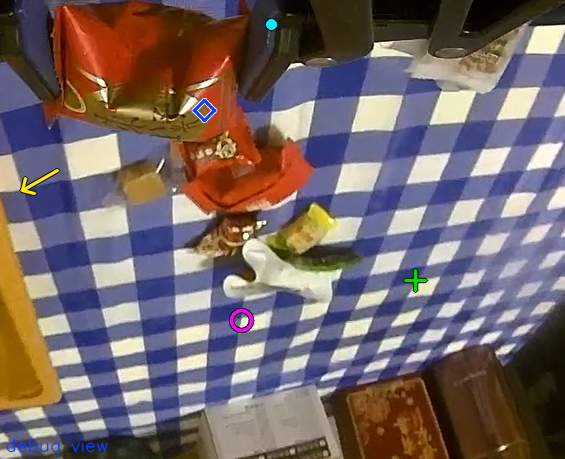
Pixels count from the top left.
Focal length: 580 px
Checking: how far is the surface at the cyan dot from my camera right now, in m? About 0.098 m.
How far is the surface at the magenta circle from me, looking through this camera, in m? Estimated at 0.491 m.
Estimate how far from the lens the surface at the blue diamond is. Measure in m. 0.133 m.
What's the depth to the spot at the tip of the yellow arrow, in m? About 0.297 m.
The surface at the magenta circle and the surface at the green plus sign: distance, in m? Roughly 0.163 m.
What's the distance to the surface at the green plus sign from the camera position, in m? 0.528 m or so.
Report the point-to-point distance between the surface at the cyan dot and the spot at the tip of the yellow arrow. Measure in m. Roughly 0.243 m.
